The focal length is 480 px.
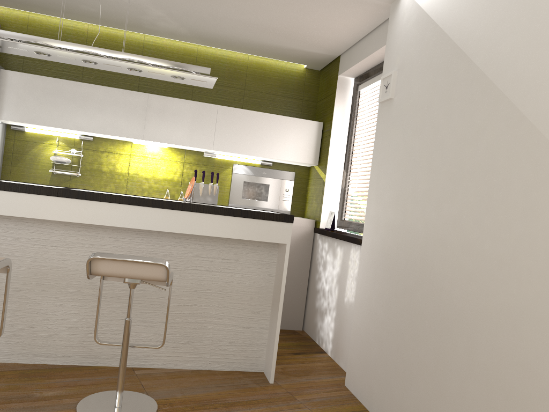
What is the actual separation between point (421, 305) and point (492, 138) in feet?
3.04

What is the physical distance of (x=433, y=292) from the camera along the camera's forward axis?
2.40m

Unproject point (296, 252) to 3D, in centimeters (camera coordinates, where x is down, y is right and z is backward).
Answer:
(45, 22, -460)

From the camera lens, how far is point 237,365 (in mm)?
3331

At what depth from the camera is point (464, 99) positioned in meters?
2.33

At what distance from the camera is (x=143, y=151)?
15.4ft

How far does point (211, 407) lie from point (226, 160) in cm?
271

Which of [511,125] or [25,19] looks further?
[25,19]

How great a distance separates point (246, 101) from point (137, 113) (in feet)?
3.74

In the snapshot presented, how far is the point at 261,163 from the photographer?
4932 millimetres

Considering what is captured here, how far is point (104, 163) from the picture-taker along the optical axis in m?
4.61

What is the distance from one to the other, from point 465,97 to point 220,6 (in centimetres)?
217

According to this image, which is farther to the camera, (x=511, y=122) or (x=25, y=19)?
(x=25, y=19)

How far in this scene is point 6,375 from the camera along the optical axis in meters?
2.81

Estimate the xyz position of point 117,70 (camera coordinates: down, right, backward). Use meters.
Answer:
(-0.94, -1.09, -3.30)

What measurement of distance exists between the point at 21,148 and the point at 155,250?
2181 mm

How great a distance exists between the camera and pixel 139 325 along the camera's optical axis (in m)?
3.17

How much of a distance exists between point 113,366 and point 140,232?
0.90 meters

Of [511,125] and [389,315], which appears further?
[389,315]

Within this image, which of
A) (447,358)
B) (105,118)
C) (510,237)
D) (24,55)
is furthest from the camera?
(105,118)

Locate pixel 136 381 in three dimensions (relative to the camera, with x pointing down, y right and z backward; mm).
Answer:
(1087, -852, -2944)

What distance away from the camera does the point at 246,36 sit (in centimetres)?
429

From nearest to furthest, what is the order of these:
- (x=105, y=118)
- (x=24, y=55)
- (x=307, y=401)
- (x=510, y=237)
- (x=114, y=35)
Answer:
(x=510, y=237) → (x=307, y=401) → (x=24, y=55) → (x=105, y=118) → (x=114, y=35)
